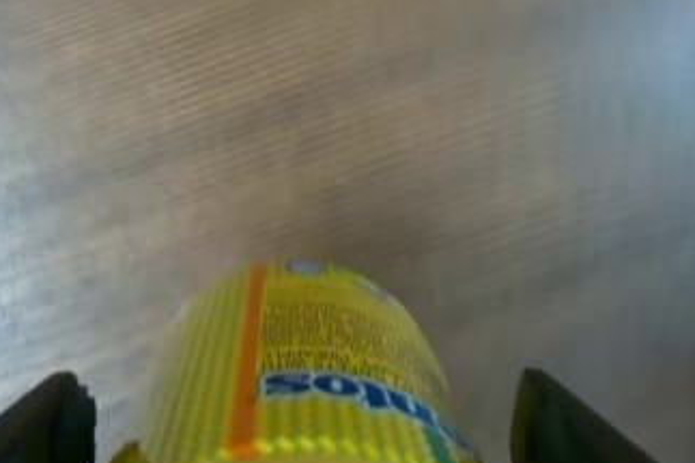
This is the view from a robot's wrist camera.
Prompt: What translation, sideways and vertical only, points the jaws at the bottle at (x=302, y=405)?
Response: 0.1 cm right; 1.2 cm up

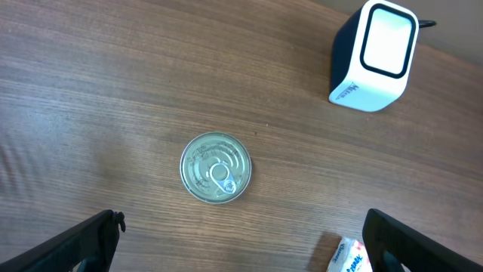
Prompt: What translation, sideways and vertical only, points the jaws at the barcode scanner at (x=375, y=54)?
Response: 16.8 cm right; 3.0 cm up

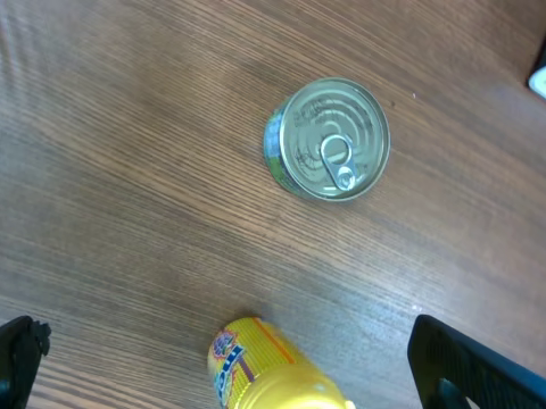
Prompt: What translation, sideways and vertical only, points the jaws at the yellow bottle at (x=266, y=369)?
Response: 2.1 cm right; 8.3 cm down

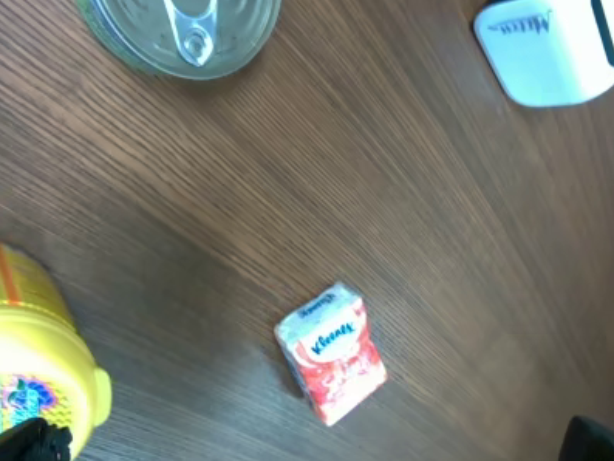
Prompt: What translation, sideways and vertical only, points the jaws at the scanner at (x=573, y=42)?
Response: 15.2 cm right; 6.3 cm up

